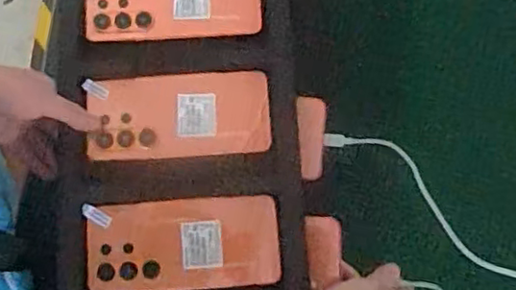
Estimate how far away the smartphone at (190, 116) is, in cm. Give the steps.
Edge pixels: (87, 135), (270, 124)
True span parallel to the image plane ~ 16.9 cm
Apparent span = sqrt((270 - 87)**2 + (135 - 124)**2) = 183 px
Focal length ~ 620 px
Depth = focal length * true span / apparent span = 620 * 16.9 / 183 = 57.3 cm
